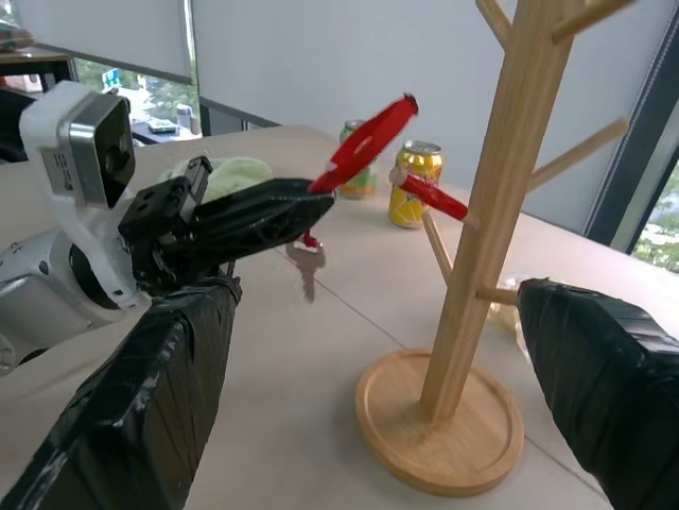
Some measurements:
Between the point at x=368, y=149 and the point at x=131, y=368, the greater distance from the camera belongs to the point at x=368, y=149.
The point at x=406, y=485 is at a depth of 28 centimeters.
The point at x=195, y=261 has a depth from the camera of 21 centimeters.
